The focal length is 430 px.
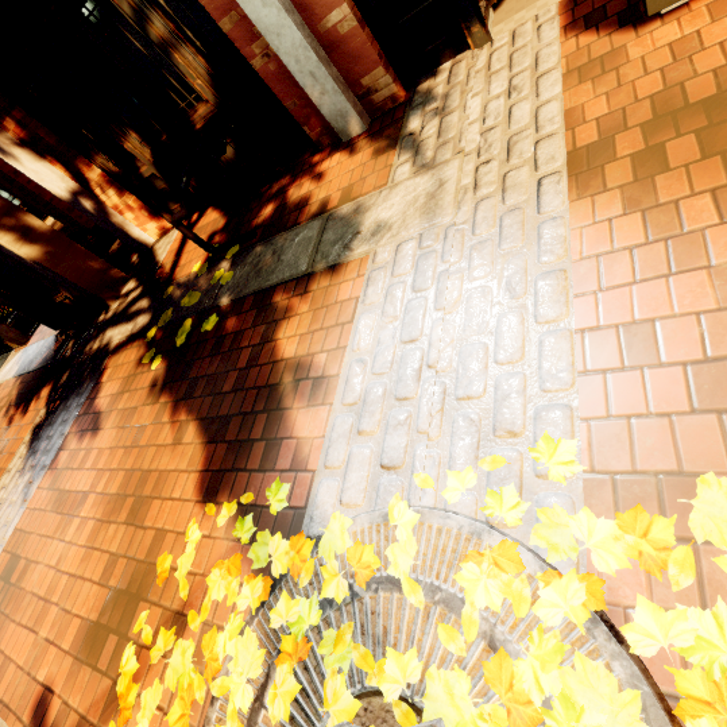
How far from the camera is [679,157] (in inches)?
73.8

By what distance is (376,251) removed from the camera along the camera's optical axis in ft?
9.53

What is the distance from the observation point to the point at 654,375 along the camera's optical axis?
1.52 meters

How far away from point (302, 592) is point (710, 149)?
266 cm

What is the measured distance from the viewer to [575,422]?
1593 millimetres

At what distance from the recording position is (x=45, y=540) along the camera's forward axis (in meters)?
3.82

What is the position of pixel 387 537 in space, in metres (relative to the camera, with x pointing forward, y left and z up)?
(1.83, -0.11, -0.72)

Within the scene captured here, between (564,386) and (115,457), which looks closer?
(564,386)

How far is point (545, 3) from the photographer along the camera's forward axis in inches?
141

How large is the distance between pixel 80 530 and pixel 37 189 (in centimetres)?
1003

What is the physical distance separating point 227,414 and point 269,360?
1.56 feet

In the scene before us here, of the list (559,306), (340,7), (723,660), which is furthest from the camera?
(340,7)

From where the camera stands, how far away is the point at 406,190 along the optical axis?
10.0 ft

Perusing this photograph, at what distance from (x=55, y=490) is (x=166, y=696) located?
9.24 ft

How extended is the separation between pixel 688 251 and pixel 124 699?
3.36m

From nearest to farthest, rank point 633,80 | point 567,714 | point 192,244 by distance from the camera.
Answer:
1. point 567,714
2. point 633,80
3. point 192,244

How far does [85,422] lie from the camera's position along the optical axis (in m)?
4.58

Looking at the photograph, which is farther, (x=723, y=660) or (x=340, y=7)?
(x=340, y=7)

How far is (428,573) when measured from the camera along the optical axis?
1.66 metres

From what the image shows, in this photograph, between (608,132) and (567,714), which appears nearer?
(567,714)

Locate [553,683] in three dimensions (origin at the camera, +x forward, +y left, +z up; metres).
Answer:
(1.28, -0.56, -0.93)

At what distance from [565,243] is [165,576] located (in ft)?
9.25

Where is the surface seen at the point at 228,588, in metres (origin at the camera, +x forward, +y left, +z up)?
(2.23, 0.67, -1.12)
